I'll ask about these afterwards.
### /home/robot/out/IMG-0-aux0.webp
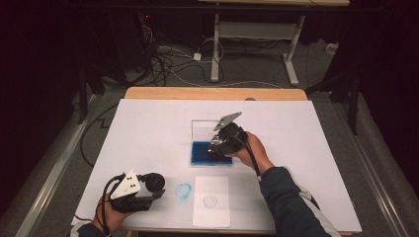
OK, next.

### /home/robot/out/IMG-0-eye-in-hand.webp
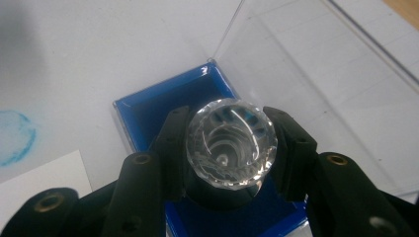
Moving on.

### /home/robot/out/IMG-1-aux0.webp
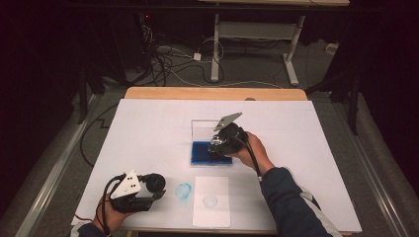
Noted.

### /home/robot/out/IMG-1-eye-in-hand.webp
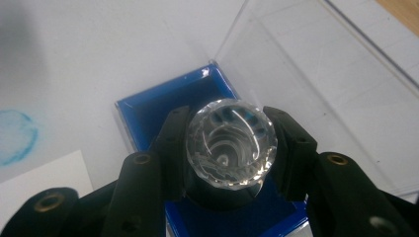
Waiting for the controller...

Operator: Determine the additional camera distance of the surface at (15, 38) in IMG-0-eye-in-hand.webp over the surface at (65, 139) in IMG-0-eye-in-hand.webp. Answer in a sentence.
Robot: The surface at (15, 38) in IMG-0-eye-in-hand.webp is farther from the camera than the surface at (65, 139) in IMG-0-eye-in-hand.webp by 3.5 centimeters.
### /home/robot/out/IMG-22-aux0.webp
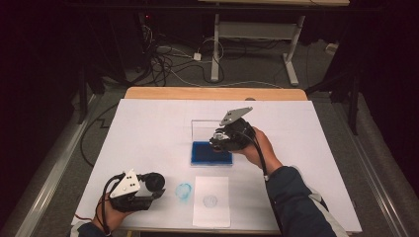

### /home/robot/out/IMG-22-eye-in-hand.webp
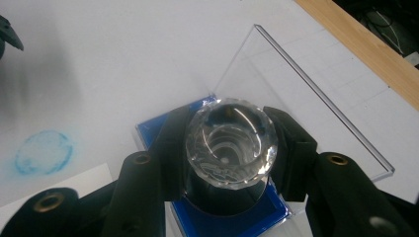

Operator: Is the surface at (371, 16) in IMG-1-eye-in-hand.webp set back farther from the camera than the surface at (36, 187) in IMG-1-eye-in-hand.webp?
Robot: yes
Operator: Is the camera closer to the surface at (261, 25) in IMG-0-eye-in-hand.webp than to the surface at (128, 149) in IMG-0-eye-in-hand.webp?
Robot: no
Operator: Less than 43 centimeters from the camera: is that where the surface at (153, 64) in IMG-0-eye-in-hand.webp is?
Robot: yes
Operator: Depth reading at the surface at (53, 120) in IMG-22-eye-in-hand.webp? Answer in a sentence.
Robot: Seen from the camera, the surface at (53, 120) in IMG-22-eye-in-hand.webp lies at a depth of 21.7 centimeters.
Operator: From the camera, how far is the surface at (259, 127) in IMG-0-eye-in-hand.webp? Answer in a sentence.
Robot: The surface at (259, 127) in IMG-0-eye-in-hand.webp sits 8.9 centimeters from the camera.
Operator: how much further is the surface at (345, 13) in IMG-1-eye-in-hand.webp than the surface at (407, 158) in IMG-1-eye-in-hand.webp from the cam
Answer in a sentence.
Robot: Relative to the surface at (407, 158) in IMG-1-eye-in-hand.webp, the surface at (345, 13) in IMG-1-eye-in-hand.webp is further back by 6.6 centimeters.
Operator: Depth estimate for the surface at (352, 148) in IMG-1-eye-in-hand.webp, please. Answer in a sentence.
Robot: The camera sees the surface at (352, 148) in IMG-1-eye-in-hand.webp at a depth of 17.3 centimeters.
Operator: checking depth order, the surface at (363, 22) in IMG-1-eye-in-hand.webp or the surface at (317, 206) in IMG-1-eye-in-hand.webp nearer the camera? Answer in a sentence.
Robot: Checking the surface at (363, 22) in IMG-1-eye-in-hand.webp against the surface at (317, 206) in IMG-1-eye-in-hand.webp, the one with less depth is the surface at (317, 206) in IMG-1-eye-in-hand.webp.
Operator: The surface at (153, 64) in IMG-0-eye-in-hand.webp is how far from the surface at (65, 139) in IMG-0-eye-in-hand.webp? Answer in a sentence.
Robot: distance from the surface at (65, 139) in IMG-0-eye-in-hand.webp to the surface at (153, 64) in IMG-0-eye-in-hand.webp is roughly 9.2 centimeters
